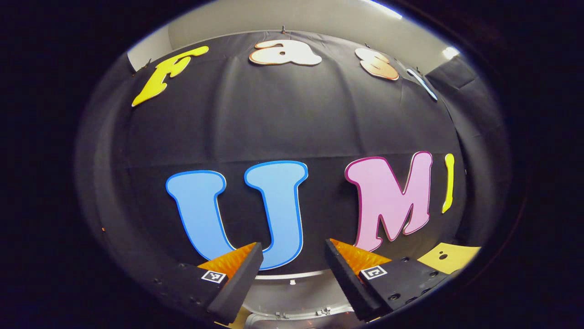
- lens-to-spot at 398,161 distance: 32 cm
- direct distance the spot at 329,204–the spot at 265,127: 24 cm
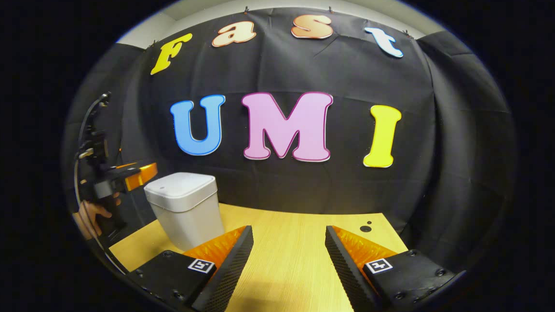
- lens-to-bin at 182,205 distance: 31 cm
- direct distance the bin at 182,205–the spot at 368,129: 70 cm
